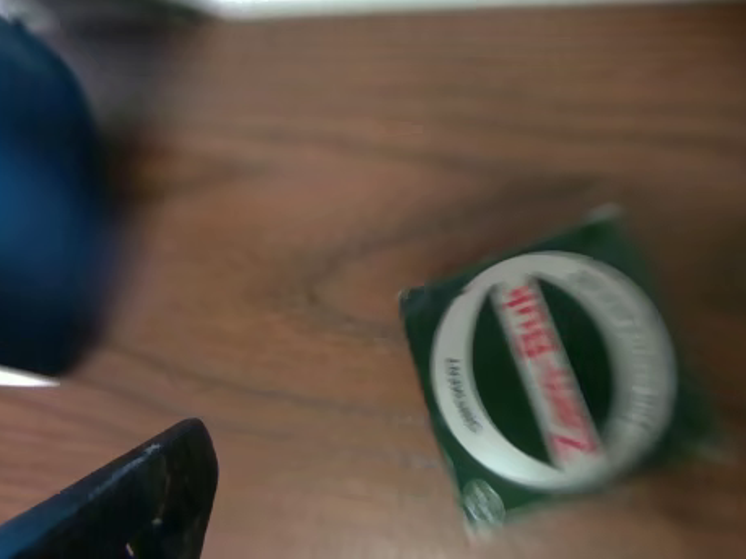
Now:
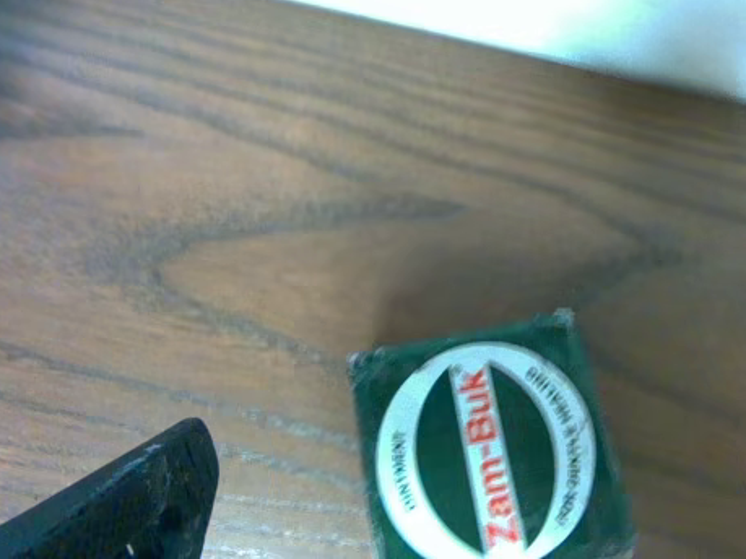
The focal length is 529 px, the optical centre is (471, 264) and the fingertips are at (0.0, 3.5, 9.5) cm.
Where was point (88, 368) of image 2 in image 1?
[268, 390]
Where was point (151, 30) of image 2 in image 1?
[276, 72]
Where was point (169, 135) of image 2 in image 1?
[303, 166]
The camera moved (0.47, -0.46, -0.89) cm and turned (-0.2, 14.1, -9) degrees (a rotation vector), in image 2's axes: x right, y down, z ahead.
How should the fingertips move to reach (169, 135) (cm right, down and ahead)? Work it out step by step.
Same point in image 1: (303, 166)
Lens distortion: small
Corrected for the turn = (303, 166) rotated by (0.2, -14.1, 9) degrees = (165, 114)
Parallax in y = 114 − 135 = -21 px
Pixels from centre = 114 − 264 = -150 px
Depth = (focal length × move down − pixels from centre × move ahead) / parallax = (529 × (-0.46) − (-150) × (-0.89)) / (-21) = (-243.34 − 133.5) / (-21) = -376.84 / (-21) = 17.9 cm
Right of the camera = (x − centre x) × depth / focal length = (169 − 471) × 17.9 / 529 = -10.2 cm
Down from the camera = (y − centre y) × depth / focal length = (135 − 264) × 17.9 / 529 = -4.4 cm
From the fingertips = (right, down, depth) − fingertips = (-10.2, -4.4, 17.9) − (0.0, 3.5, 9.5) = (-10.2, -7.9, 8.4) cm
Between the fingers? no
